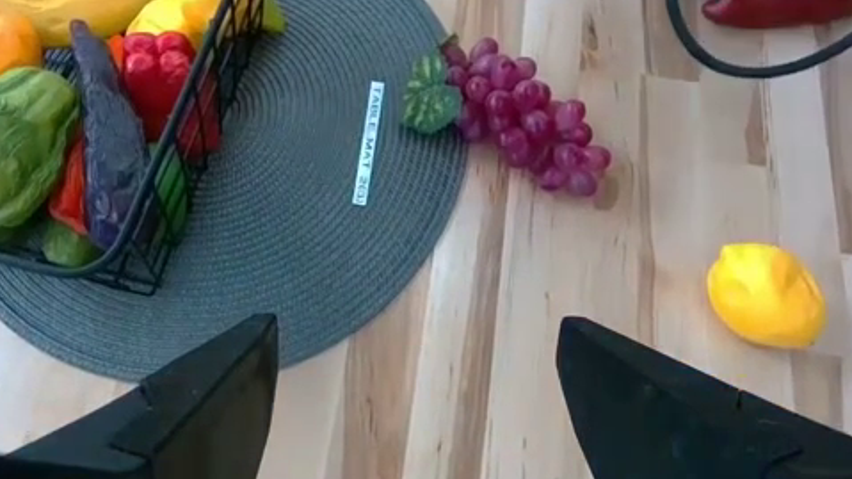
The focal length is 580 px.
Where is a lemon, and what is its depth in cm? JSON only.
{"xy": [767, 300], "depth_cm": 32.2}
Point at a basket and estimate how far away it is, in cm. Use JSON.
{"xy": [130, 275], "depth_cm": 36.5}
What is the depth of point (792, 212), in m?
0.39
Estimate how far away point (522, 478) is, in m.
0.33
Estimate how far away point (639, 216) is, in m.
0.39
